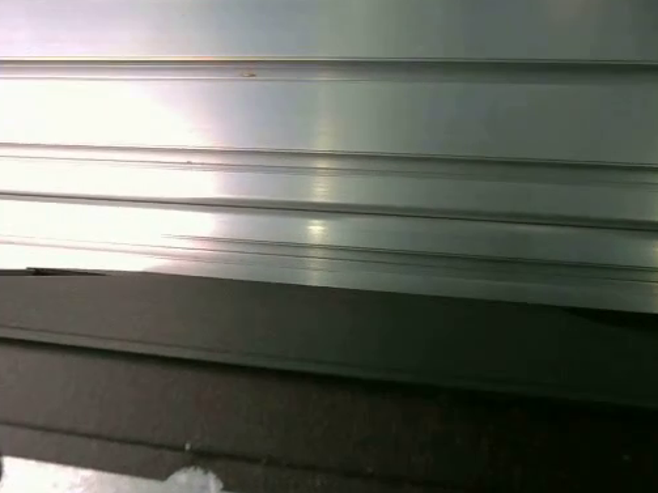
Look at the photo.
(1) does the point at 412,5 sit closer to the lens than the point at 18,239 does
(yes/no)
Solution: Yes
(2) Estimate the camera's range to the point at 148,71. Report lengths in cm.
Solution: About 23.2 cm
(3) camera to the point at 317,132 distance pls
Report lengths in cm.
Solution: About 21.6 cm
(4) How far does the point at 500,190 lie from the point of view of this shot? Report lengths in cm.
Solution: About 19.9 cm
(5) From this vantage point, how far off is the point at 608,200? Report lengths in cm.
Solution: About 19.0 cm
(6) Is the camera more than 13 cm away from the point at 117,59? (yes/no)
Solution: Yes
